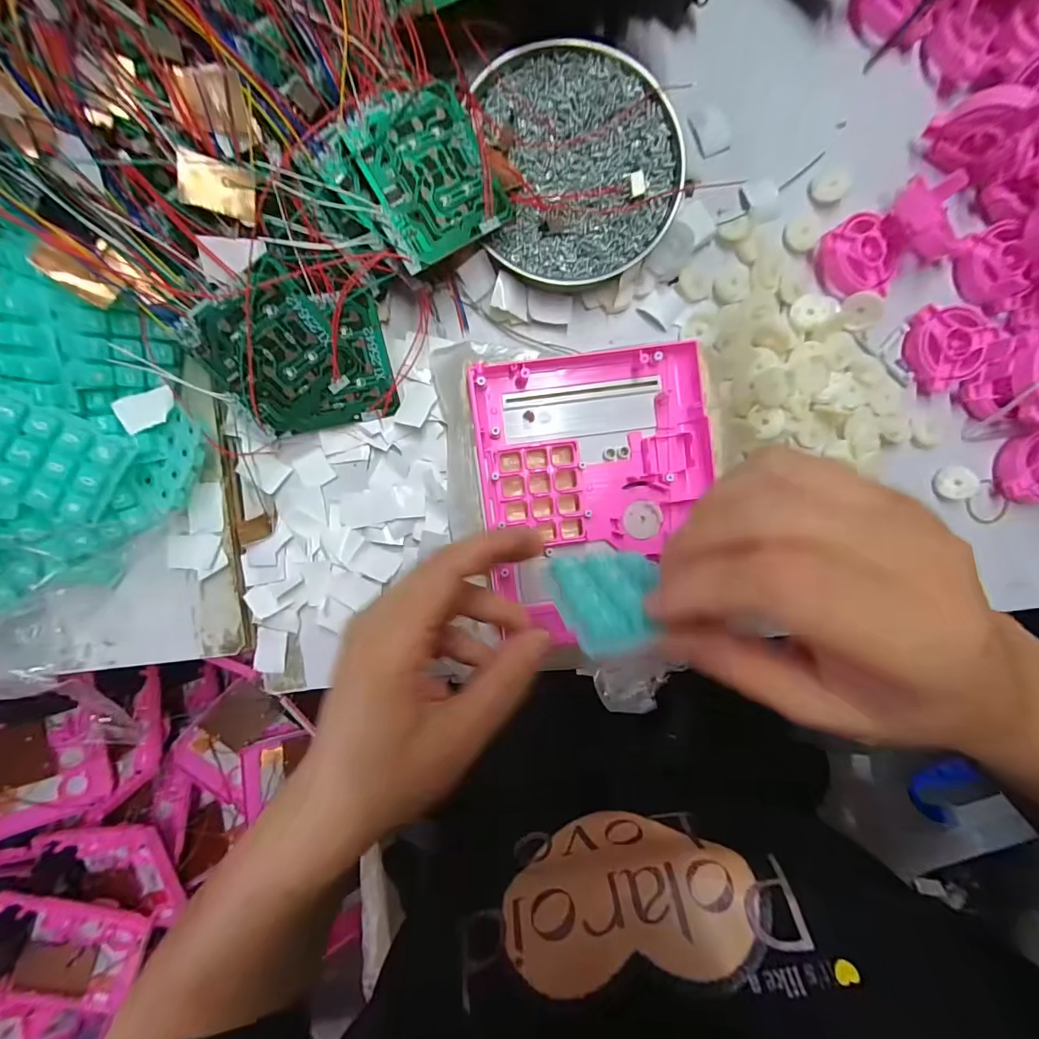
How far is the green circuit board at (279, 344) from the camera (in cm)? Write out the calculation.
Edge pixels: (188, 339), (384, 339)
Real span ~ 11.1 cm
Apparent span = 384 - 188 = 196 px
Focal length ~ 460 px
Distance from the camera = focal length * real span / apparent span = 460 * 11.1 / 196 = 26.1 cm
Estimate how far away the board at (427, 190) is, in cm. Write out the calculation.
Edge pixels: (382, 97), (455, 253)
Real span ~ 9.1 cm
Apparent span = sqrt((455 - 382)**2 + (253 - 97)**2) = 172 px
Distance from the camera = focal length * real span / apparent span = 460 * 9.1 / 172 = 24.3 cm
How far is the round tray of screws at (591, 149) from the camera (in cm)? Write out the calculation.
Edge pixels: (574, 39), (574, 289)
Real span ~ 15.1 cm
Apparent span = 289 - 39 = 250 px
Distance from the camera = focal length * real span / apparent span = 460 * 15.1 / 250 = 27.8 cm
